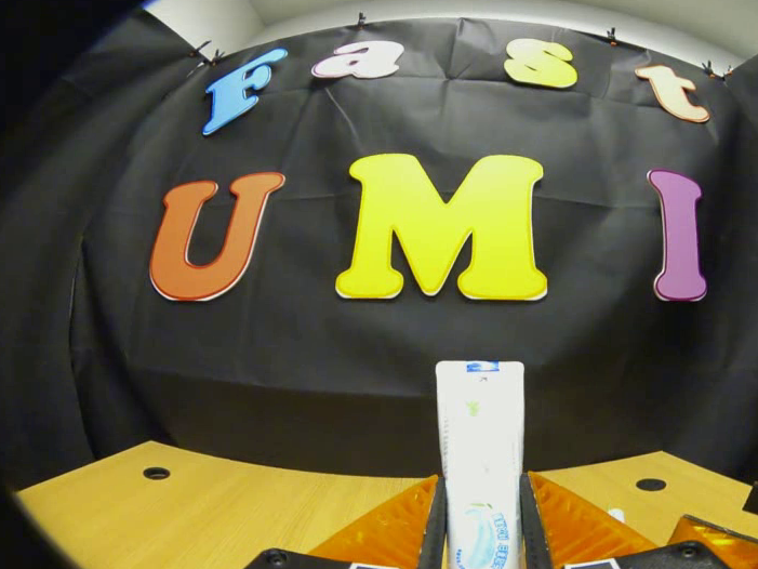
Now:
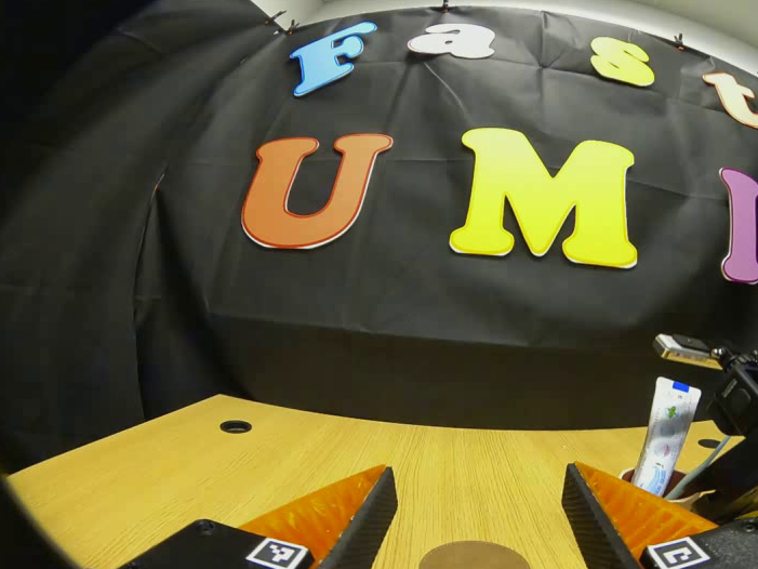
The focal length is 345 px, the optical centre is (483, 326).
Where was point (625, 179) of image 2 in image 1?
[532, 195]
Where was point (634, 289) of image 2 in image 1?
[546, 322]
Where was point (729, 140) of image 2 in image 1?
[663, 138]
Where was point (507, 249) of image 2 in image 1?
[396, 290]
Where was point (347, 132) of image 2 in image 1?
[244, 172]
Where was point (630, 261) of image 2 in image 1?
[539, 291]
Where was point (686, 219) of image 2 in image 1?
[608, 234]
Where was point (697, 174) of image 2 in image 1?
[623, 181]
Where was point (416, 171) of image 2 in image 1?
[305, 210]
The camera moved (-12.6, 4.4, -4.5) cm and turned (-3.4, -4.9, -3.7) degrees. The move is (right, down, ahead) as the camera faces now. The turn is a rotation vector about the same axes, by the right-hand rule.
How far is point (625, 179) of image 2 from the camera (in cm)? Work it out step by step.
Same point in image 1: (532, 195)
Lens distortion: too large to triangulate
Depth by eye ≈ 58.2 cm
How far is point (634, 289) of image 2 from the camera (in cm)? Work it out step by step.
Same point in image 1: (546, 322)
Lens distortion: too large to triangulate
Depth by eye ≈ 58.8 cm
